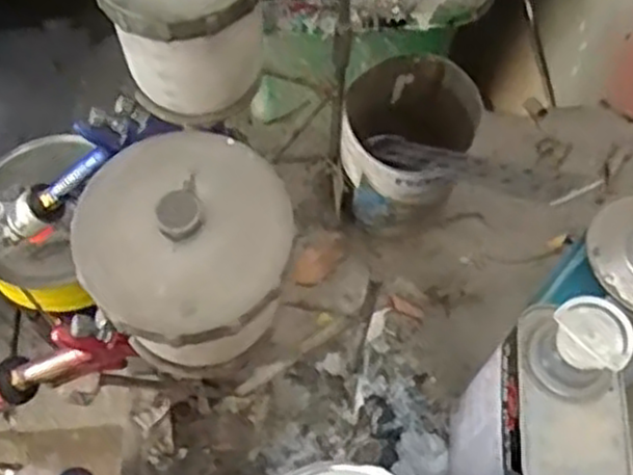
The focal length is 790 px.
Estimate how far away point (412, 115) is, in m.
0.60
